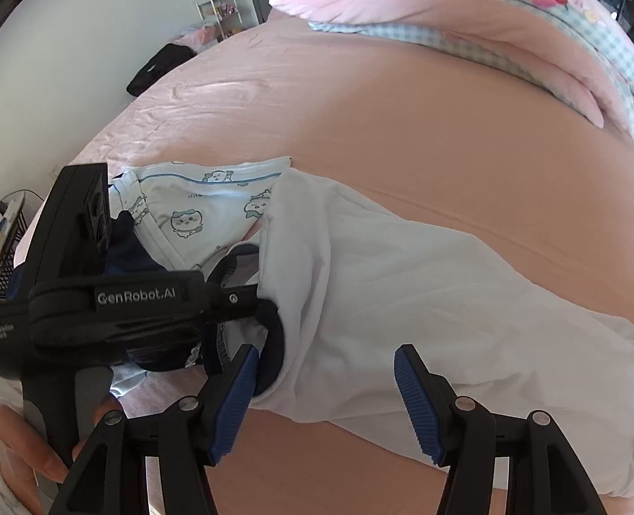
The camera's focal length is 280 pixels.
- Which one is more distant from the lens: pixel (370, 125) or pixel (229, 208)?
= pixel (370, 125)
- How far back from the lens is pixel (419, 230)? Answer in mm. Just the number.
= 180
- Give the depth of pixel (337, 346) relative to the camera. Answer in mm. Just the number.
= 165
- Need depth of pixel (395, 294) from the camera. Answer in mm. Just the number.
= 165
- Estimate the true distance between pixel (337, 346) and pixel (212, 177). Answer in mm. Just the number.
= 249
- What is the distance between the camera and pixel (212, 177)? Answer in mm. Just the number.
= 308
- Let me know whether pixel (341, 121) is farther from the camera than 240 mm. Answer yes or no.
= Yes.
